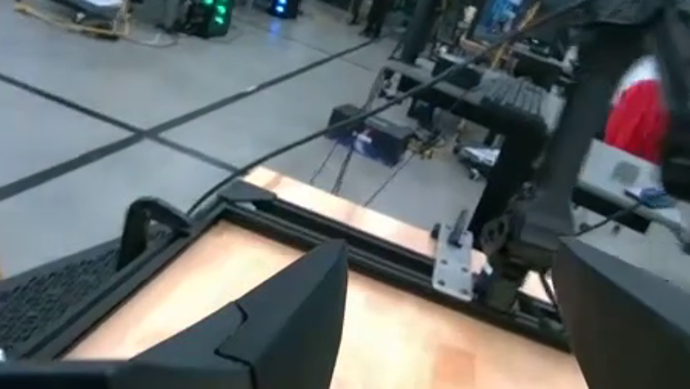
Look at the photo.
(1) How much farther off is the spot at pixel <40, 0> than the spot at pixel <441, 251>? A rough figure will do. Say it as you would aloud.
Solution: Three hundred seventeen centimetres.
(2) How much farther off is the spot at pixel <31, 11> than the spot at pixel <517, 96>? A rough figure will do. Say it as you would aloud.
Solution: Two hundred fifty-four centimetres.
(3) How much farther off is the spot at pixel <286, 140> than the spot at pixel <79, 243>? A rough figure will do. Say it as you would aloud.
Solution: One hundred twenty-two centimetres.
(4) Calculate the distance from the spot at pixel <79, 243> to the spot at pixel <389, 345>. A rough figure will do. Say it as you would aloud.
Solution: One hundred fifty-nine centimetres.
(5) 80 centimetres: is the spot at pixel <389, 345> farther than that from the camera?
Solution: No.
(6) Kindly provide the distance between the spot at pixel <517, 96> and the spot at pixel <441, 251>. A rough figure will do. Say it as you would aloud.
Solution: Sixty-two centimetres.
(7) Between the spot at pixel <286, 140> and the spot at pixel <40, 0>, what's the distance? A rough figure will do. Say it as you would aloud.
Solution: Two hundred thirty-six centimetres.
